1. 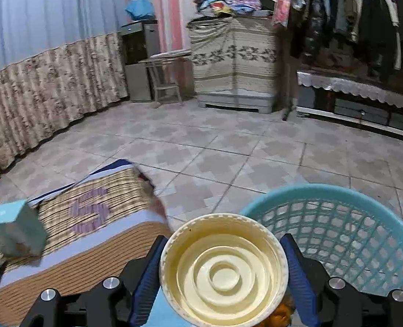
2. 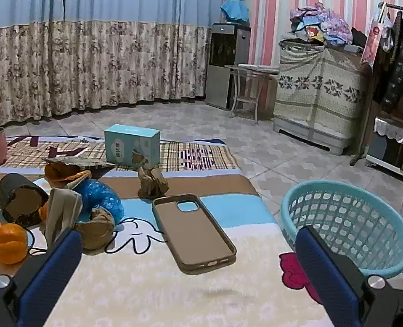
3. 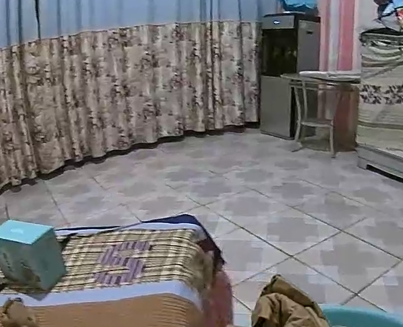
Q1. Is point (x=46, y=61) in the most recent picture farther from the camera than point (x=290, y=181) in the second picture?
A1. Yes

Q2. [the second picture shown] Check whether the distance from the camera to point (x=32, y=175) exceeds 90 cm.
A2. No

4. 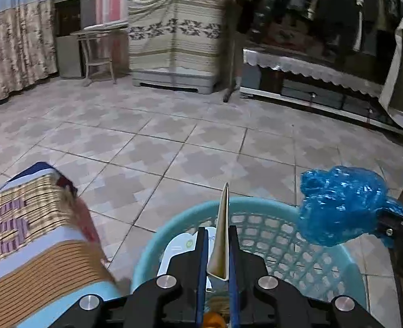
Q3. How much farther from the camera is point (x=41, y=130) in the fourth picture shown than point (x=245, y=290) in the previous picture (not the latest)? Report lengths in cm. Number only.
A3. 35.3

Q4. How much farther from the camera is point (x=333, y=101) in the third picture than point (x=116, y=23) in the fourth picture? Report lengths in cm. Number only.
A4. 62.9

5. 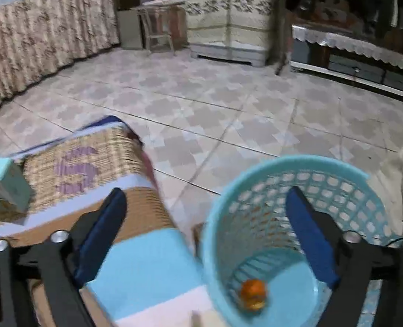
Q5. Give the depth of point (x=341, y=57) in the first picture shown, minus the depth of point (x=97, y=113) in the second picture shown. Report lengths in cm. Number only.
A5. -84.2

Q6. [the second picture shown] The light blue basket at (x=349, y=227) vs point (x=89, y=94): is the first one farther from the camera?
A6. No

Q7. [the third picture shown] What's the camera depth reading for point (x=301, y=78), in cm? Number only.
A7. 248.6

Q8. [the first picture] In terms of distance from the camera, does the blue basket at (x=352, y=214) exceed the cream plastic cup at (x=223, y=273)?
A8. Yes

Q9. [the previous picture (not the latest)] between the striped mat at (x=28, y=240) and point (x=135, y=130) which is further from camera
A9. point (x=135, y=130)

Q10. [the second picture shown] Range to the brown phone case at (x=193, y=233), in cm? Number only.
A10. 34.5

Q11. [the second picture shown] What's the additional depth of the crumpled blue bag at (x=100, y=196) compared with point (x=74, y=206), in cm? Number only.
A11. 6.4

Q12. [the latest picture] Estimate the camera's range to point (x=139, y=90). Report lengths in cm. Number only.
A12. 158.1

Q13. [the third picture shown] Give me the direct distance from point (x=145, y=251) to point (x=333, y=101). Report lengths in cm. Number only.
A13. 244.5

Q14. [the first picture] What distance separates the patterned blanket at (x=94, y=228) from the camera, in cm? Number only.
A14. 28.5

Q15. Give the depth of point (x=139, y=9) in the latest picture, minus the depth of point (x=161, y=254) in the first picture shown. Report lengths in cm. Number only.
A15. 187.5

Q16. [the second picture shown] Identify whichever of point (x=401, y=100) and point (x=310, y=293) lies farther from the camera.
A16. point (x=401, y=100)

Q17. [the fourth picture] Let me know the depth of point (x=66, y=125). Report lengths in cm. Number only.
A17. 151.4

